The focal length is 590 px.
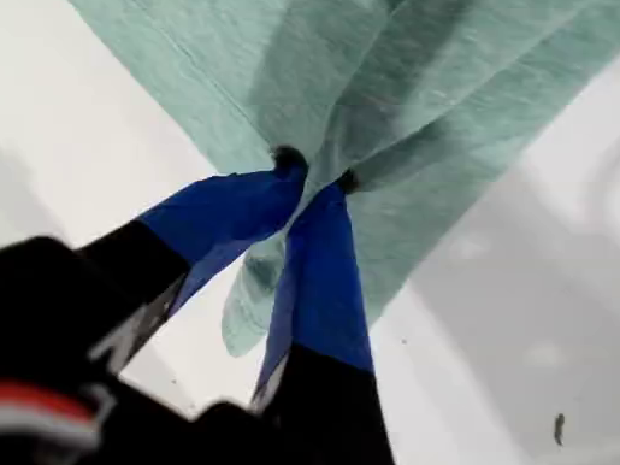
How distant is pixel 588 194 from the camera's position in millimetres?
148

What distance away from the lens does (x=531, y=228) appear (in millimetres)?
156

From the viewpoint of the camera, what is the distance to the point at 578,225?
151 millimetres

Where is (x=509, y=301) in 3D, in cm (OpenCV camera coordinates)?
(5.6, 2.0, 16.9)

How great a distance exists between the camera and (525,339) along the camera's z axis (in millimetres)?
172

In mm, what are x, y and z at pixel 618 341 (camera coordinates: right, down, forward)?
(81, 29, 158)

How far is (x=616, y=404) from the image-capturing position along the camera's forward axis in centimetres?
16.7

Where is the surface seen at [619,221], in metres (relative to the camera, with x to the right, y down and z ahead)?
(0.076, -0.003, 0.147)

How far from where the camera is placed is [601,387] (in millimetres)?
168

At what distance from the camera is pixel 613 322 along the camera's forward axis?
0.16 m

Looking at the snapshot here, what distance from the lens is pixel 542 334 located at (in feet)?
0.55

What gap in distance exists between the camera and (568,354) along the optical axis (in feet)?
0.55
